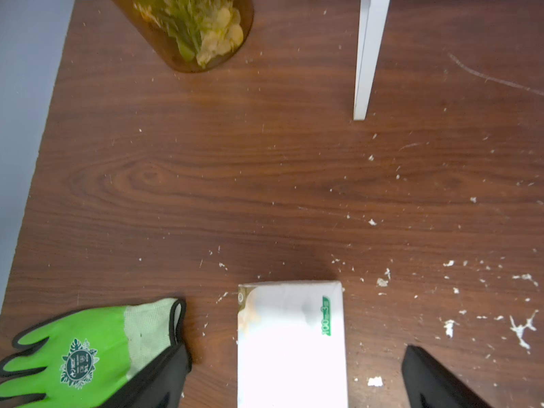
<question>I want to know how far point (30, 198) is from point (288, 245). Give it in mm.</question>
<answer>About 356 millimetres, straight-line.</answer>
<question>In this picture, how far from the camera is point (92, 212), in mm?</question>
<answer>Roughly 306 millimetres.</answer>
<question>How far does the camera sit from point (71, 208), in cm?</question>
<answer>31.4 centimetres or so.</answer>
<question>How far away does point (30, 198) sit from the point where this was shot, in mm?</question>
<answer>Estimated at 332 millimetres.</answer>
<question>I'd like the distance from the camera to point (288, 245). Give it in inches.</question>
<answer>Depth: 9.5 inches.</answer>
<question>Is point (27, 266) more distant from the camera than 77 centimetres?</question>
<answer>No</answer>
